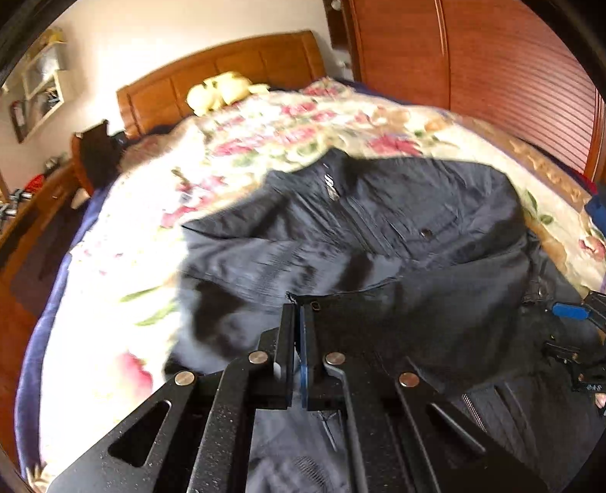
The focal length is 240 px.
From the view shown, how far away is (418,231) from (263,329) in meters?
0.23

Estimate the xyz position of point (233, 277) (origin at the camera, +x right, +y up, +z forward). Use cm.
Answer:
(-8.2, -3.6, 27.0)

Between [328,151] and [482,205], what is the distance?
0.29 meters

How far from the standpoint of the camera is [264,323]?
226mm

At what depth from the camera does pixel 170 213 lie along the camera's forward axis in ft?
1.51

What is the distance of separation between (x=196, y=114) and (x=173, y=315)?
1.24 meters

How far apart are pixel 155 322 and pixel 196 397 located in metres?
0.27

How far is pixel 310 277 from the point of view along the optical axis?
254 mm

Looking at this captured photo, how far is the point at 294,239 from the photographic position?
0.32 metres

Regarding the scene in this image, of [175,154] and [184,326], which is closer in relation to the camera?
[184,326]

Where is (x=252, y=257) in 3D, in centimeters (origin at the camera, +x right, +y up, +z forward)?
(-6.0, -1.3, 28.0)

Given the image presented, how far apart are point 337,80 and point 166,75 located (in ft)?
3.61

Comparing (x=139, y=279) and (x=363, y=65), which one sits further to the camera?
(x=363, y=65)

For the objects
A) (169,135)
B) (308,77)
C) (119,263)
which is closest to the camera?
(119,263)

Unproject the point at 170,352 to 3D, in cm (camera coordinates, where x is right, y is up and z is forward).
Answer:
(-14.0, -11.1, 20.3)

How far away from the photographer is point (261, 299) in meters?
0.25

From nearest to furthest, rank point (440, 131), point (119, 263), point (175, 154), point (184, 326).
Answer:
1. point (184, 326)
2. point (119, 263)
3. point (440, 131)
4. point (175, 154)

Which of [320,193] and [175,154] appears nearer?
[320,193]

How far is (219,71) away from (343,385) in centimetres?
167.2

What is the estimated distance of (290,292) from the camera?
0.805 feet

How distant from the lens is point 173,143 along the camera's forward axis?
0.94m

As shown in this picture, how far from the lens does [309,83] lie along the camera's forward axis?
4.441 feet

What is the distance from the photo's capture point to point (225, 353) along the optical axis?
19.8 centimetres
